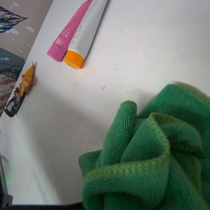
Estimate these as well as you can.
viewer distance to pixel column 161, row 40	10.9 centimetres.
closer one (pixel column 193, row 44, pixel column 25, row 100)	Pixel column 193, row 44.
depth of pixel column 81, row 134	15.5 centimetres.
pixel column 0, row 142 depth from viewpoint	39.7 centimetres.
pixel column 142, row 101 vs pixel column 3, row 66 closest	Pixel column 142, row 101.
pixel column 142, row 101 ↔ pixel column 0, row 142 distance	47.4 centimetres.
